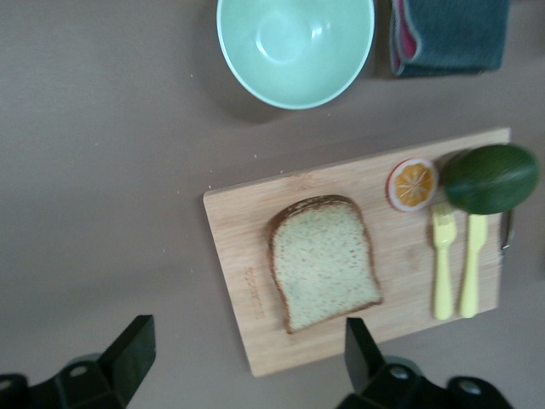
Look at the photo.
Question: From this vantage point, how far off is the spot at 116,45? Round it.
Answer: around 0.28 m

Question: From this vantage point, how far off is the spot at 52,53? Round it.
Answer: around 0.27 m

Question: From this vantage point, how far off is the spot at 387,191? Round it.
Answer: around 0.34 m

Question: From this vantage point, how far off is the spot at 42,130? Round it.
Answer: around 0.29 m

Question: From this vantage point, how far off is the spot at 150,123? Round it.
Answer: around 0.30 m

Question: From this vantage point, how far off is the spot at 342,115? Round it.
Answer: around 0.33 m

